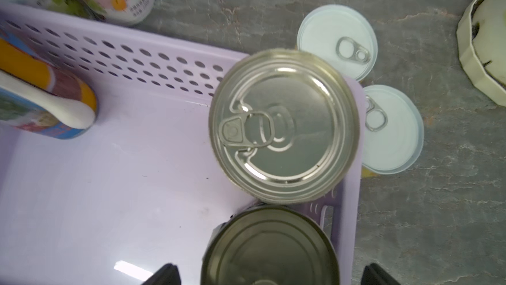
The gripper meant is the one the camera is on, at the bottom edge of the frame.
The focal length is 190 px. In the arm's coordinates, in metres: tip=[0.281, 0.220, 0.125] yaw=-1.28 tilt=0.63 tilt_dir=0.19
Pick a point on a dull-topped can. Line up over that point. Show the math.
Dull-topped can: at (270, 274)
Where the gripper would land: (268, 272)
Gap right in the picture: about 0.001 m
Gap up in the picture: about -0.001 m
Picture right, in the arm's axes = (cos(yaw), sin(yaw)) = (cos(-1.28), sin(-1.28)) = (0.287, -0.958)
Picture up, in the arm's axes = (-sin(yaw), cos(yaw)) = (0.958, 0.287)
Move = gap right * picture right + gap up * picture up = 0.001 * (0.287, -0.958) + (-0.001) * (0.958, 0.287) = (-0.001, -0.001) m
Target = tip + move = (0.281, 0.220) + (-0.001, -0.001) = (0.280, 0.219) m
Distance to move = sqrt((-0.001)^2 + (-0.001)^2) = 0.001 m
Already lined up (within 0.02 m)? 0.001 < 0.02, so yes
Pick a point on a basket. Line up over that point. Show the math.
Basket: at (126, 192)
Where the gripper would land: (268, 272)
Gap right in the picture: about -0.142 m
Gap up in the picture: about 0.041 m
Picture right, in the arm's axes = (cos(yaw), sin(yaw)) = (cos(-1.28), sin(-1.28)) = (0.287, -0.958)
Picture up, in the arm's axes = (-sin(yaw), cos(yaw)) = (0.958, 0.287)
Move = gap right * picture right + gap up * picture up = -0.142 * (0.287, -0.958) + 0.041 * (0.958, 0.287) = (-0.001, 0.148) m
Target = tip + move = (0.281, 0.220) + (-0.001, 0.148) = (0.280, 0.368) m
Distance to move = sqrt((-0.001)^2 + 0.148^2) = 0.148 m
Already lined up (within 0.02 m)? 0.148 >= 0.02, so no
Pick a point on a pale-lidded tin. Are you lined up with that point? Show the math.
Pale-lidded tin: at (285, 125)
Where the gripper would land: (268, 272)
Gap right in the picture: about 0.008 m
Gap up in the picture: about 0.074 m
Picture right, in the arm's axes = (cos(yaw), sin(yaw)) = (cos(-1.28), sin(-1.28)) = (0.287, -0.958)
Picture up, in the arm's axes = (-sin(yaw), cos(yaw)) = (0.958, 0.287)
Move = gap right * picture right + gap up * picture up = 0.008 * (0.287, -0.958) + 0.074 * (0.958, 0.287) = (0.073, 0.014) m
Target = tip + move = (0.281, 0.220) + (0.073, 0.014) = (0.354, 0.234) m
Distance to move = sqrt(0.073^2 + 0.014^2) = 0.074 m
Lined up (within 0.02 m)? 0.074 >= 0.02, so no
